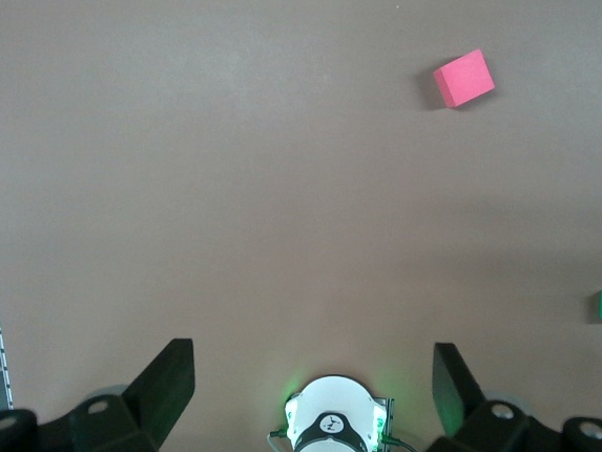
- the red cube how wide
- approx. 7.0 cm
